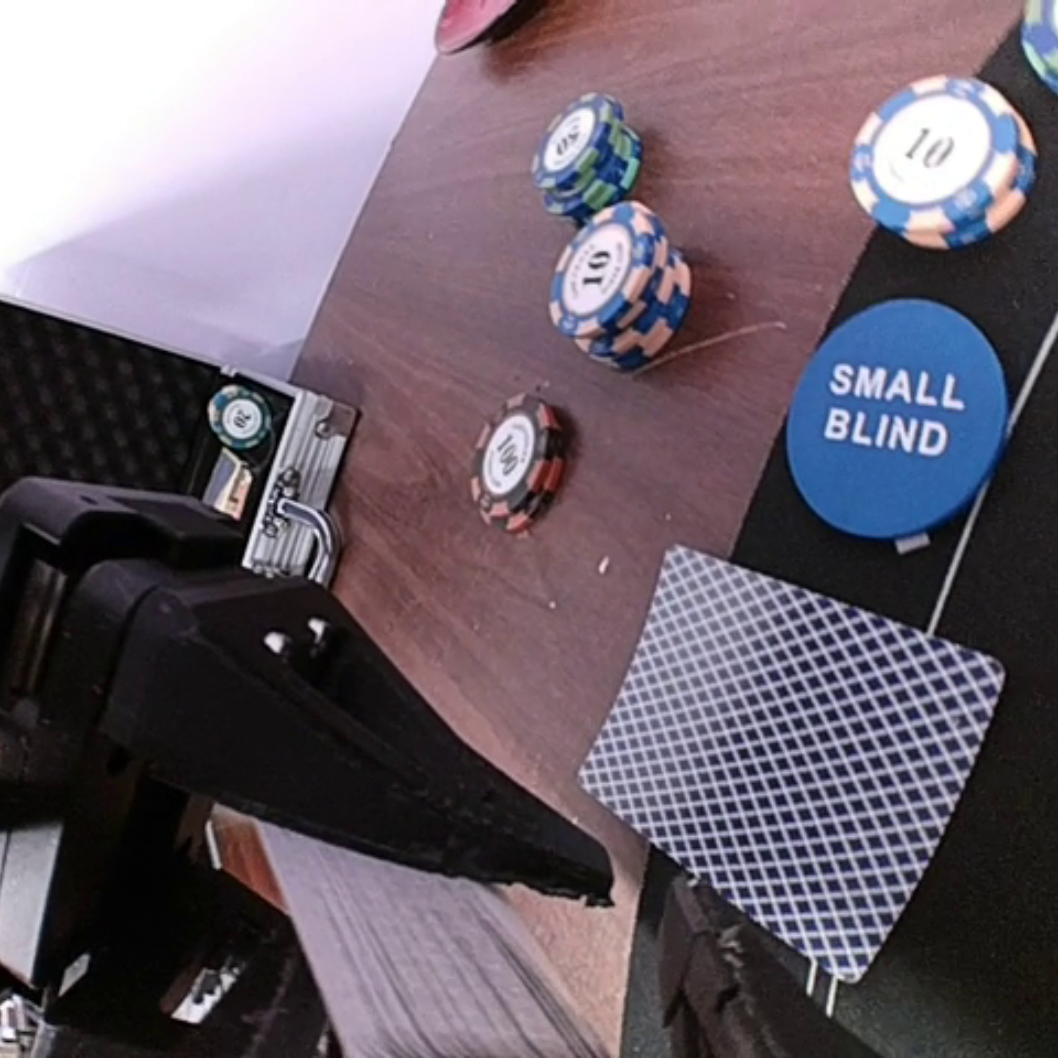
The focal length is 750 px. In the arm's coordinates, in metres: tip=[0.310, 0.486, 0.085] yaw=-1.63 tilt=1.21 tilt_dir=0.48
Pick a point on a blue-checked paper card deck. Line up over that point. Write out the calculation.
Blue-checked paper card deck: pixel (787, 743)
Going straight down, the gripper lands at: (510, 924)
Error right in the image ≈ 0.007 m
Error up in the image ≈ 0.030 m
Image right, in the arm's axes = (cos(yaw), sin(yaw)) = (cos(-1.63), sin(-1.63)) = (-0.059, -0.998)
Image up, in the arm's axes = (-sin(yaw), cos(yaw)) = (0.998, -0.059)
Move = error right × image right + error up × image up = 0.007 × (-0.059, -0.998) + 0.030 × (0.998, -0.059) = (0.030, -0.009) m
Goal = tip + move = (0.310, 0.486) + (0.030, -0.009) = (0.340, 0.477) m
Distance to move = √(0.030² + (-0.009)²) = 0.031 m
Lined up to begin with (within 0.02 m)? 0.031 ≥ 0.02, so no
